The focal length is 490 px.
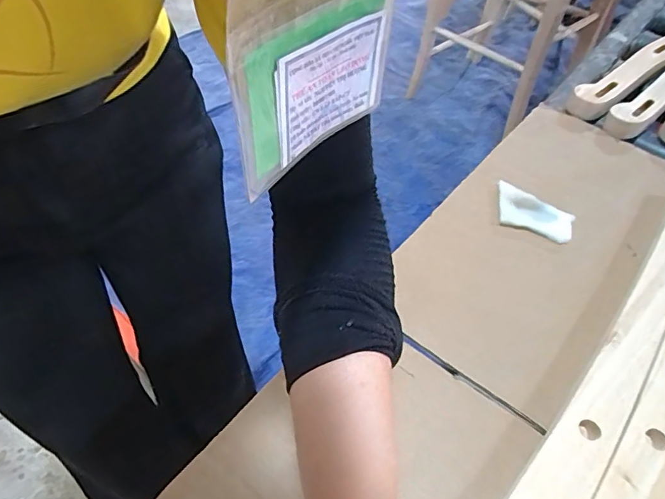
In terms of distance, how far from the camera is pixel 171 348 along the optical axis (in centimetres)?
72.9

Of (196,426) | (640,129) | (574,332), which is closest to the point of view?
(574,332)

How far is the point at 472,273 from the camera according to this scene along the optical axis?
0.543 meters

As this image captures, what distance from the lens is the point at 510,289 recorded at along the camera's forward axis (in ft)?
1.721

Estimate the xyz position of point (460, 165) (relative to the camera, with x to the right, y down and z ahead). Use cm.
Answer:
(48.9, -31.2, 184.1)

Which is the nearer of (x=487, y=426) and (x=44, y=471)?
(x=487, y=426)

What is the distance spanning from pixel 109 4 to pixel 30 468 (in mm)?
1191

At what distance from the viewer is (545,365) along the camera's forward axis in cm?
45.1

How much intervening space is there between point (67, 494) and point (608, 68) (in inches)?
54.18

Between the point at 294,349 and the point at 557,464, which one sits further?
the point at 557,464

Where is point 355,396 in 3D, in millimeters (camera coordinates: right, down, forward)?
(12, 73, 233)

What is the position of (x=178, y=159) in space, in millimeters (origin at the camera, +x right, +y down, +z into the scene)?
(-153, -89, 506)

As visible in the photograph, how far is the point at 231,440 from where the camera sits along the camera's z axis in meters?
0.414

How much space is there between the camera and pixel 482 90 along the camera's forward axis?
211.0cm

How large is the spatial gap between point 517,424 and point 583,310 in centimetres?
15.0

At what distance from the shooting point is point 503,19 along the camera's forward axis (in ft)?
7.905

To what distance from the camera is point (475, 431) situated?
422 millimetres

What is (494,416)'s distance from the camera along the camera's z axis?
1.420ft

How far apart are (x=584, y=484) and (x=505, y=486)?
62 millimetres

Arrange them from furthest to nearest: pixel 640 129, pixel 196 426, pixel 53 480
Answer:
1. pixel 53 480
2. pixel 196 426
3. pixel 640 129

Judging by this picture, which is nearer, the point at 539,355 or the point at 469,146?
the point at 539,355

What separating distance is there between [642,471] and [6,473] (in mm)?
1231

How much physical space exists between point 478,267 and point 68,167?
417 millimetres
